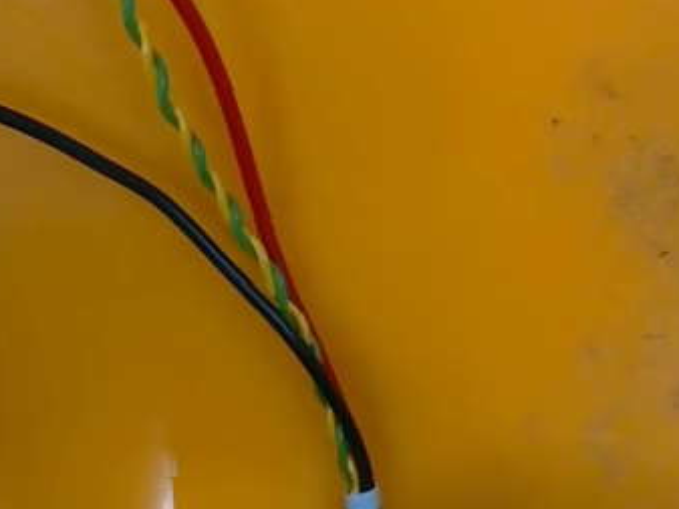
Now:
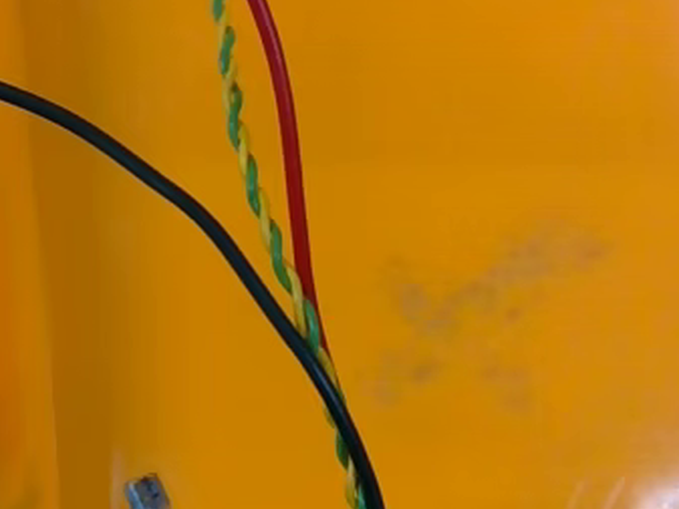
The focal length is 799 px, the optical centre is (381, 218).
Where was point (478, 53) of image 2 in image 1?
out of view
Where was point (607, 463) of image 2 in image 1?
out of view
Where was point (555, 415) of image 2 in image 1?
out of view
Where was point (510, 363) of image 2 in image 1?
out of view
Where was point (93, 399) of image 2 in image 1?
out of view
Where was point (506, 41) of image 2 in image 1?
out of view
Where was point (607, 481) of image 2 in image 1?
out of view
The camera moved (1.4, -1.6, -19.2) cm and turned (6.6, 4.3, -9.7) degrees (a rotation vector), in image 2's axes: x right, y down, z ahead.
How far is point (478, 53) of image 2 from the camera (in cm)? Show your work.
Match in image 1: out of view, so can't triangulate
Depth by eye ≈ 26.9 cm
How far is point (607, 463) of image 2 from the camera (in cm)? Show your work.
Match in image 1: out of view, so can't triangulate
Depth by eye ≈ 30.6 cm
